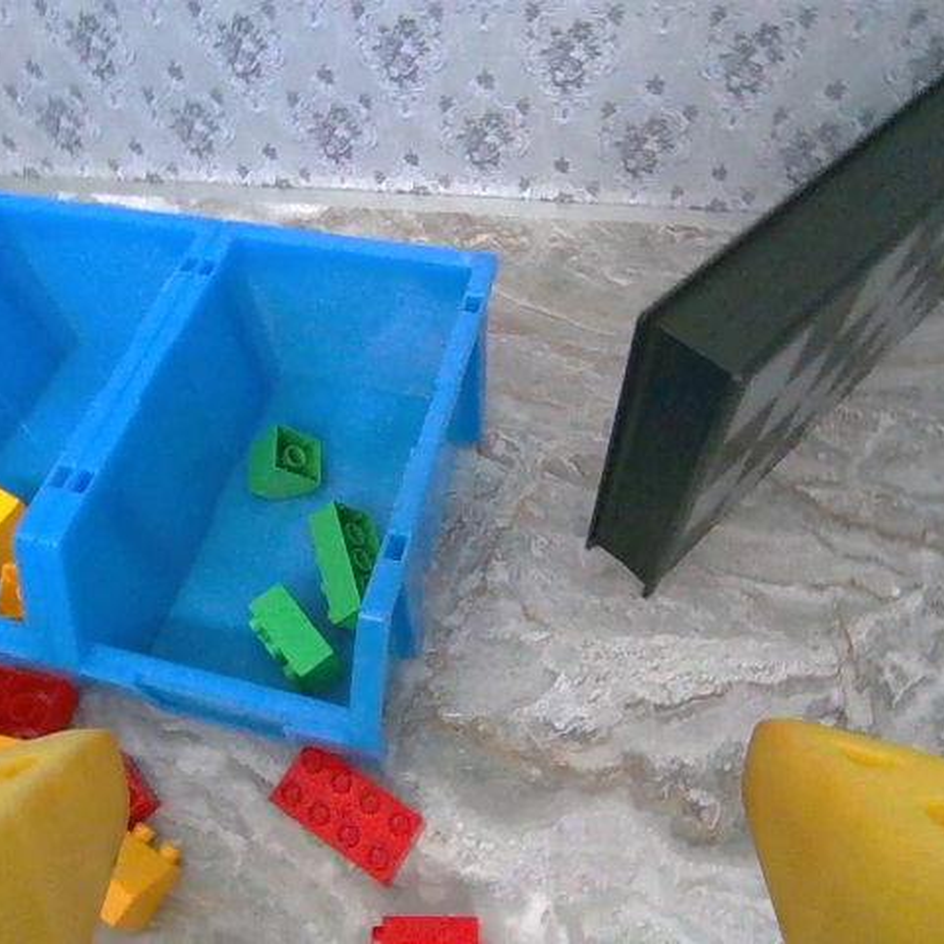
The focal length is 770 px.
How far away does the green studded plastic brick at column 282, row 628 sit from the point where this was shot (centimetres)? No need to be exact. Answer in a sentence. I'd say 37 centimetres.
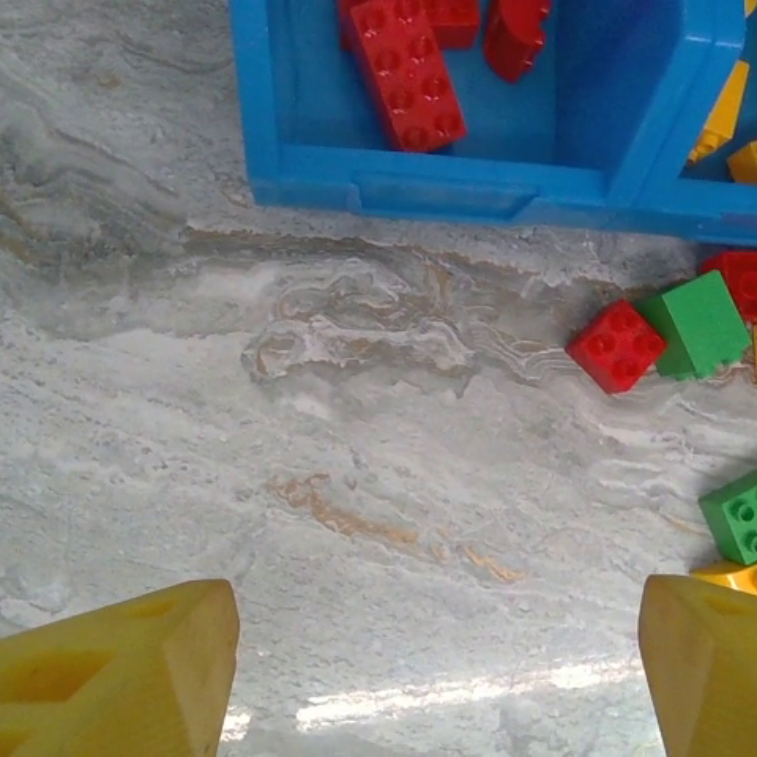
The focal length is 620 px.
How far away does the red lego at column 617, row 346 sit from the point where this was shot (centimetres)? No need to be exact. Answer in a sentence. I'd say 28 centimetres.
